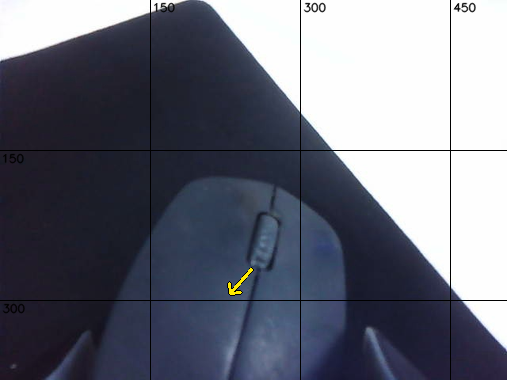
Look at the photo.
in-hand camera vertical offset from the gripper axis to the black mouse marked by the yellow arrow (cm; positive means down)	-1.1
